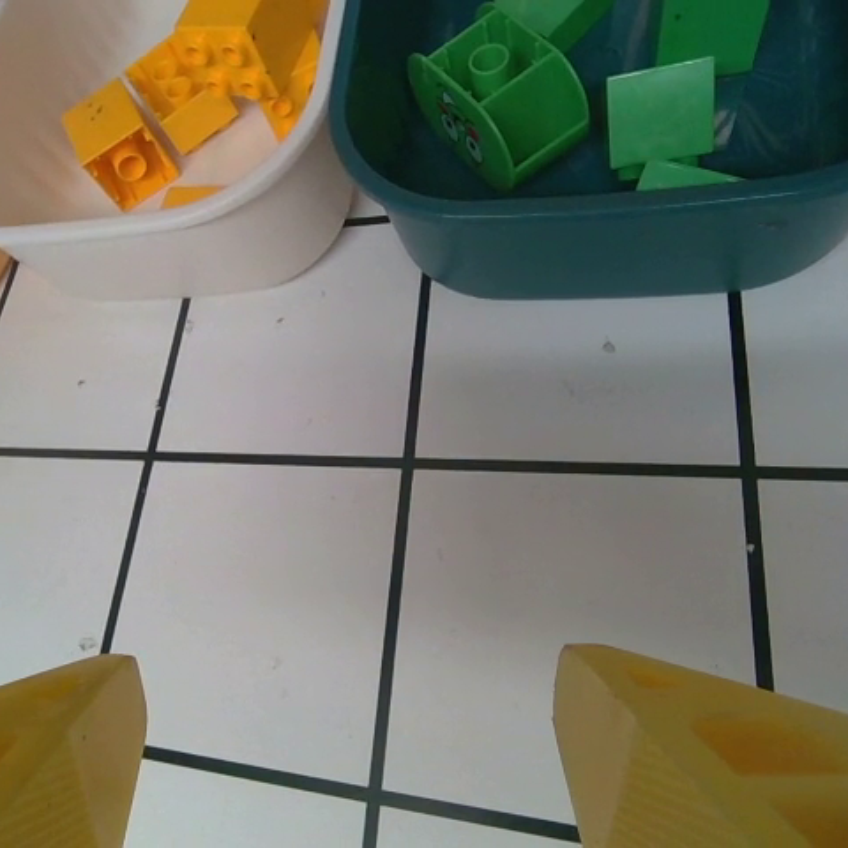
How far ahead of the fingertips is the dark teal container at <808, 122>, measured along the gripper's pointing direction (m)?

around 0.182 m

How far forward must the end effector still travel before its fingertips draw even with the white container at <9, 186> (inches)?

around 9.4 in

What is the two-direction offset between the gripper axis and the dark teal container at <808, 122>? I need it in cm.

right: 15.5 cm, then up: 6.2 cm

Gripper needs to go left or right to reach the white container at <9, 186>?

left

